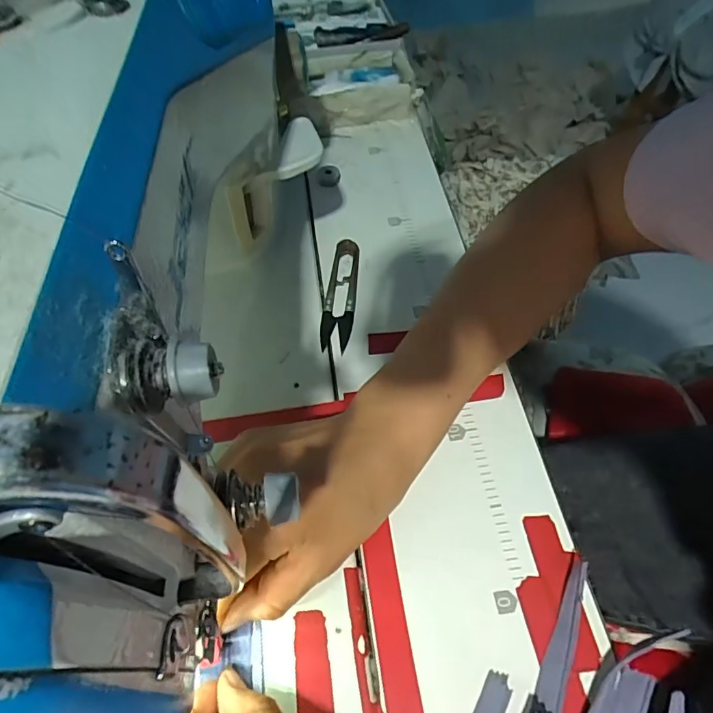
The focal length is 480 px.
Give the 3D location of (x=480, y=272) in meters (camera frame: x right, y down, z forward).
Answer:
(0.078, -0.053, 0.305)

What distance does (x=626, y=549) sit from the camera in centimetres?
42.1

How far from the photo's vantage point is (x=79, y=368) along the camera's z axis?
0.315ft

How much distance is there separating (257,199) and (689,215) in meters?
0.264

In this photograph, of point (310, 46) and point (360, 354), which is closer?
point (360, 354)

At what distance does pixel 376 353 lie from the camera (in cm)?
34.5

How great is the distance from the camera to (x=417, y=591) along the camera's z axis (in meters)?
0.262

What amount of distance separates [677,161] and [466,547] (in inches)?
9.39

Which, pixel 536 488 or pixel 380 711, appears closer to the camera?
pixel 380 711

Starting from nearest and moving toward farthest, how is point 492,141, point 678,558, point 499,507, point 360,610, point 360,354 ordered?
point 360,610 → point 499,507 → point 360,354 → point 678,558 → point 492,141

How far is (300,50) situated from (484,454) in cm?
29.2

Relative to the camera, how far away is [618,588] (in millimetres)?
426

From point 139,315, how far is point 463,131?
70.33 inches

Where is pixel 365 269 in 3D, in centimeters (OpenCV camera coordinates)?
(0.7, -6.9, 38.6)

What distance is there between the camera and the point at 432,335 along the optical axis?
28.7cm

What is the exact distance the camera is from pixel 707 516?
1.450 feet

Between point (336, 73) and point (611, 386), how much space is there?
464 millimetres

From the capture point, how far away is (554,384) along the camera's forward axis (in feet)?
1.891

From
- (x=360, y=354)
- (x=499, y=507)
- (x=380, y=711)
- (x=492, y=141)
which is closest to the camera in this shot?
(x=380, y=711)

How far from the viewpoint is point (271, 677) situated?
9.50 inches

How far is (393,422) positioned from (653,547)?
0.314 meters

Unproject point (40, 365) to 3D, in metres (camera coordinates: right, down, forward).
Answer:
(-0.058, 0.002, 0.089)
